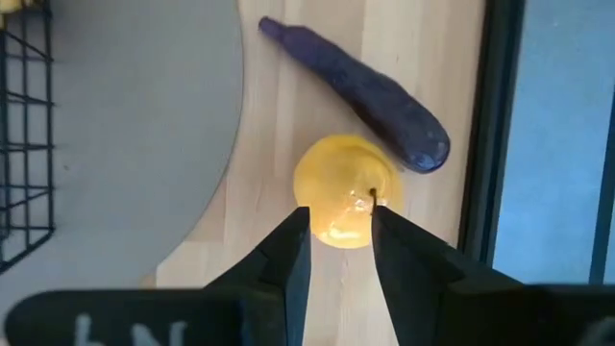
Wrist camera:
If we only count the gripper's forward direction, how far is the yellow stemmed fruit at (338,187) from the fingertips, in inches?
2.4
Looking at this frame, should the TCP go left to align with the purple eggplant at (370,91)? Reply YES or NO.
NO
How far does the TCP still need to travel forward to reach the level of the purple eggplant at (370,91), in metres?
0.120
